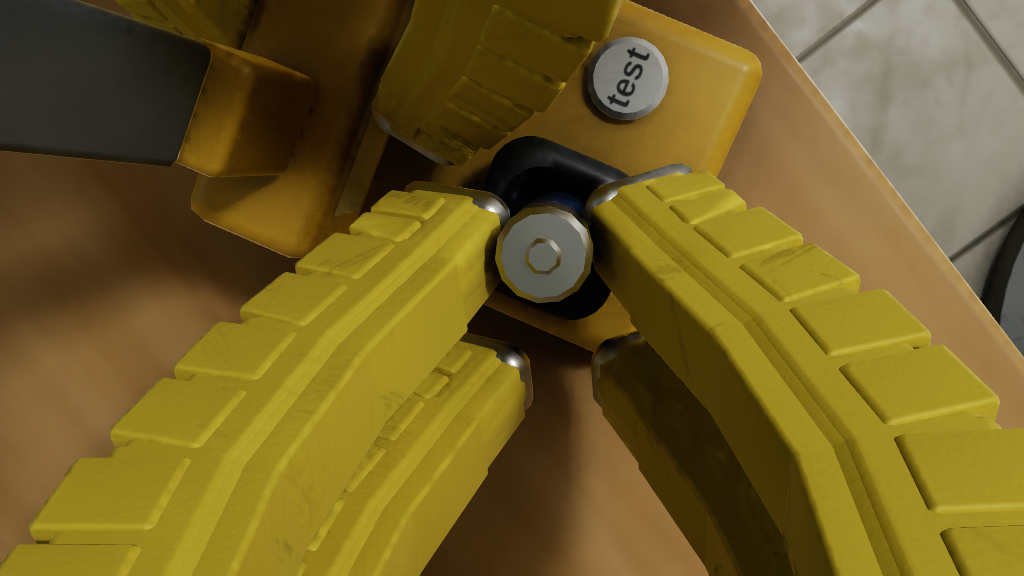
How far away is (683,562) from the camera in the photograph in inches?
8.12

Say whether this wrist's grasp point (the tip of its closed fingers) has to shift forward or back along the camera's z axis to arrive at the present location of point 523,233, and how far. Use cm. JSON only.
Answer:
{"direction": "back", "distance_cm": 2.4}

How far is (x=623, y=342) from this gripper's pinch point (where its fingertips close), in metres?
0.014

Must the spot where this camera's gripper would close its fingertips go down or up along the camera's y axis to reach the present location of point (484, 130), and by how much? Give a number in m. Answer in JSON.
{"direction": "up", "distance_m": 0.027}

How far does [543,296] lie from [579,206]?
0.106 feet

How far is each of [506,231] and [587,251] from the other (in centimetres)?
1.2

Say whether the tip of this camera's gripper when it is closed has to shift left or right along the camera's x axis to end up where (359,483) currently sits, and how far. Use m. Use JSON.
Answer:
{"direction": "left", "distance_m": 0.030}

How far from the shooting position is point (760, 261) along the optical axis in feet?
0.356

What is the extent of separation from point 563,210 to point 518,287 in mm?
13

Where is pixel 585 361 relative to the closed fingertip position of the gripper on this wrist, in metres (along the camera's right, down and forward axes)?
(0.010, 0.015, 0.055)

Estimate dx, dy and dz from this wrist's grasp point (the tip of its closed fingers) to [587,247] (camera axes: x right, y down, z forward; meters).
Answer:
(0.003, -0.008, -0.024)

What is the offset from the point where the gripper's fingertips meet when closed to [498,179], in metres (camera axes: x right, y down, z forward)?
(-0.010, -0.022, 0.011)

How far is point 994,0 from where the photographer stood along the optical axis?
0.970m

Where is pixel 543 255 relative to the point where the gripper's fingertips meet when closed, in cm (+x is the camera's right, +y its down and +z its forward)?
(-0.3, -0.7, -2.5)

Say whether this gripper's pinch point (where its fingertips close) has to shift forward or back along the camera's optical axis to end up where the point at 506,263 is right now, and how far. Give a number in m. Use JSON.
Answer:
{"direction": "back", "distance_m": 0.023}

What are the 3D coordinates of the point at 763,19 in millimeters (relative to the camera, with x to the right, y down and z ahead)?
(55, -59, 188)

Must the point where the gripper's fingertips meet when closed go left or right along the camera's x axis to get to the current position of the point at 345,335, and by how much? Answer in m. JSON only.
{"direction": "left", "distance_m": 0.028}

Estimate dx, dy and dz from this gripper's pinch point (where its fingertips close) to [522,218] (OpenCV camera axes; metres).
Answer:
(-0.006, -0.012, -0.024)

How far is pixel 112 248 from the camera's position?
20.9cm

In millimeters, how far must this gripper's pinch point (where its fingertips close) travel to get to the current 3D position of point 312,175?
48
